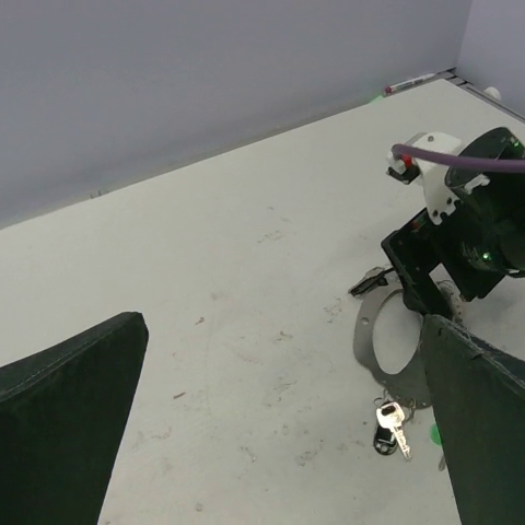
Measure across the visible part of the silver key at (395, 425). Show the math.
Real span ≈ 5.3 cm
Endpoints: (384, 404), (411, 456)
Apparent span = √((411 − 384)² + (456 − 404)²) = 59 px
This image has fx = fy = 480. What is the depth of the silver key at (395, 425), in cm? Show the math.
Distance from the camera = focal length × real span / apparent span = 480 × 5.3 / 59 = 43.1 cm
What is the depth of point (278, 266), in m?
0.592
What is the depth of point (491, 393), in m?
0.095
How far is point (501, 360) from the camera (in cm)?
10.2
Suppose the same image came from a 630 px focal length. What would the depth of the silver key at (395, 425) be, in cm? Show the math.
Distance from the camera = focal length × real span / apparent span = 630 × 5.3 / 59 = 56.6 cm
